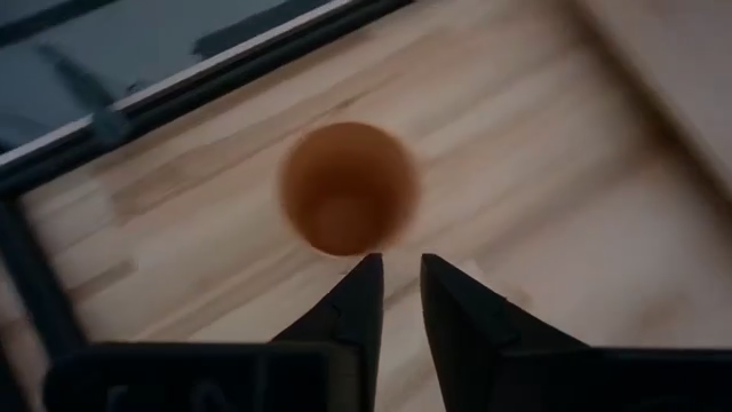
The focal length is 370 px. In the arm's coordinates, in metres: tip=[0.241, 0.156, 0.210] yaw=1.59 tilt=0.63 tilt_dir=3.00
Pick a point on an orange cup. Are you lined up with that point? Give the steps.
Orange cup: pixel (351, 216)
Spot straight below the gripper: (352, 301)
Error right in the picture ≈ -0.003 m
Error up in the picture ≈ 0.073 m
Picture right, in the arm's axes = (cos(yaw), sin(yaw)) = (cos(1.59), sin(1.59)) = (-0.019, 1.000)
Picture up, in the arm's axes = (-sin(yaw), cos(yaw)) = (-1.000, -0.019)
Move = error right × picture right + error up × picture up = -0.003 × (-0.019, 1.000) + 0.073 × (-1.000, -0.019) = (-0.073, -0.004) m
Target = tip + move = (0.241, 0.156) + (-0.073, -0.004) = (0.168, 0.152) m
Distance to move = √((-0.073)² + (-0.004)²) = 0.073 m
Lined up (within 0.02 m)? 0.073 ≥ 0.02, so no
